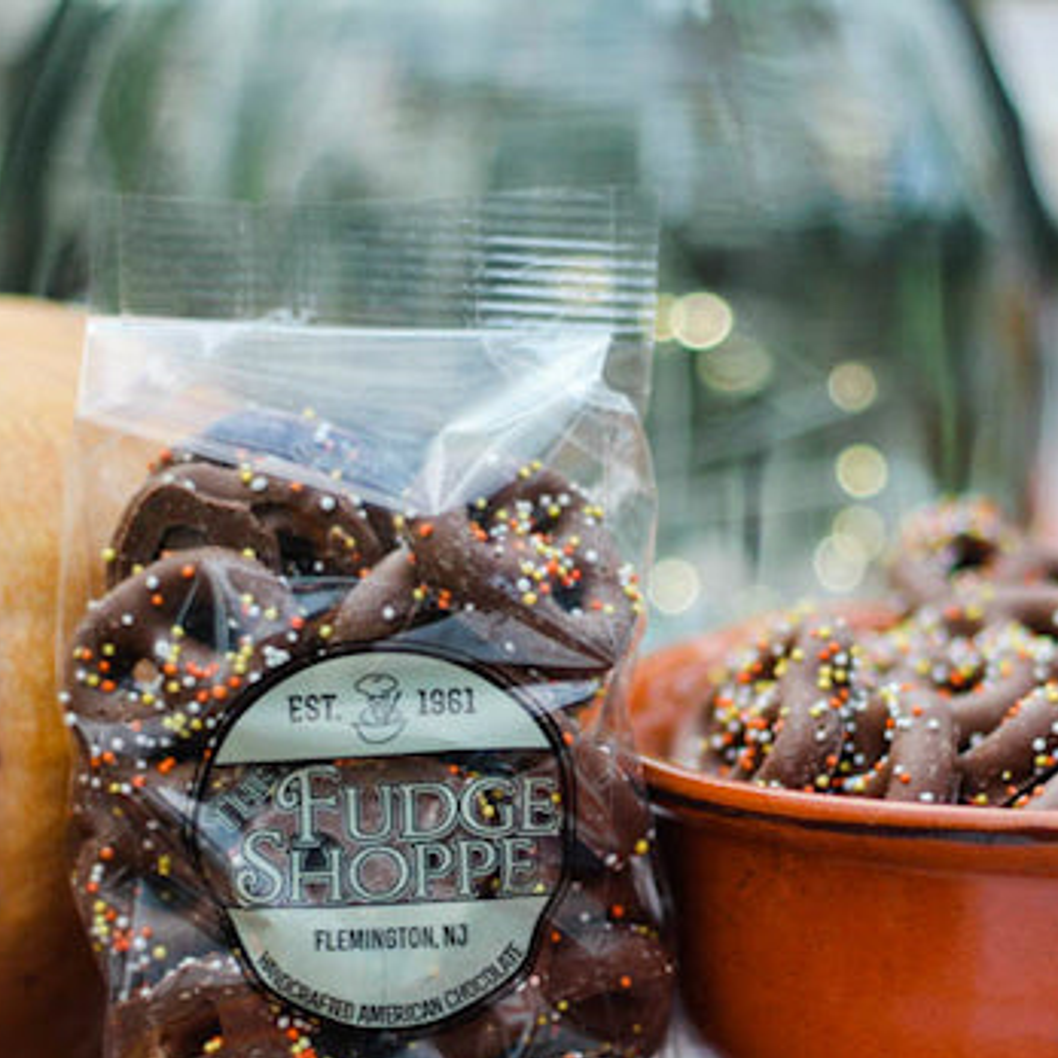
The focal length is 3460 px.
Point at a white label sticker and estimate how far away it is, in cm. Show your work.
Position in the image: (385, 836)
Endpoints: (370, 654), (400, 1025)
Size in the image = √((400 - 370)² + (1025 - 654)²) = 372 px
Actual size ≈ 6.5 cm
Distance from the camera = focal length · actual size / size in the image = 3460 · 6.5 / 372 = 60.5 cm
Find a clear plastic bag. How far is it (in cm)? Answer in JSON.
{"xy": [367, 736], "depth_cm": 60.5}
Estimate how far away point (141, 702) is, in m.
0.604
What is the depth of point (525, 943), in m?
0.613
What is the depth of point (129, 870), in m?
0.615
